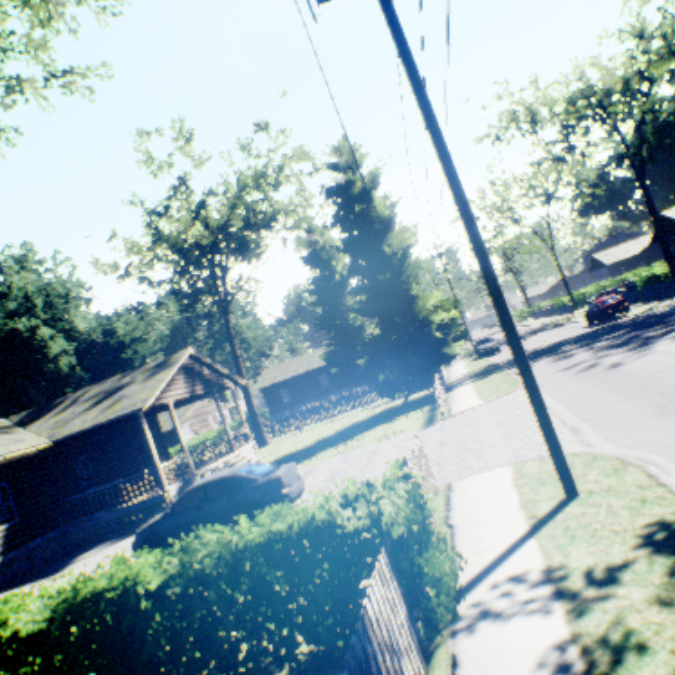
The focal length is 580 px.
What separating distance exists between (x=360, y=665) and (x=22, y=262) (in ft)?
221

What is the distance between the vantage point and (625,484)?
8.41 meters

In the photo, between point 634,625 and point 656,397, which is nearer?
point 634,625

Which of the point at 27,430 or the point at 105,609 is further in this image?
the point at 27,430

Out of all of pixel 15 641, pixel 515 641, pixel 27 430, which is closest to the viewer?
pixel 515 641

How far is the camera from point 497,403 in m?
21.0

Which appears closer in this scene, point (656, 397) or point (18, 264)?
point (656, 397)

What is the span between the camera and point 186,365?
28772mm

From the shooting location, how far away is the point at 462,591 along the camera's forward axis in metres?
7.01

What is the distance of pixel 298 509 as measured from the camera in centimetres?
635

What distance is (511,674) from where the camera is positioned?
5060 millimetres

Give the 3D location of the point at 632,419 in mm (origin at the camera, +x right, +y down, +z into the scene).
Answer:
(6318, 1754, 12110)

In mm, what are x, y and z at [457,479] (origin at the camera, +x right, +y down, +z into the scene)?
(2595, 3041, 12326)

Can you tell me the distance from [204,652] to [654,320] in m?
29.5

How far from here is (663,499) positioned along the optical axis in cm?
742

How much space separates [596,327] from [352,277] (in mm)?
17312

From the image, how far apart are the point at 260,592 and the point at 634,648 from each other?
377 cm

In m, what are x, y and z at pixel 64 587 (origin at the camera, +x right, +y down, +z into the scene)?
(-3.27, 3.00, 7.09)

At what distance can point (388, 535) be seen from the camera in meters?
6.19

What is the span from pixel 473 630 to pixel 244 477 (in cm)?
1028

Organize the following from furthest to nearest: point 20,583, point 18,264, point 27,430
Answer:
point 18,264 > point 27,430 > point 20,583

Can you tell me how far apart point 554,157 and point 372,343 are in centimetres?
2684

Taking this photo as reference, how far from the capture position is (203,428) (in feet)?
224
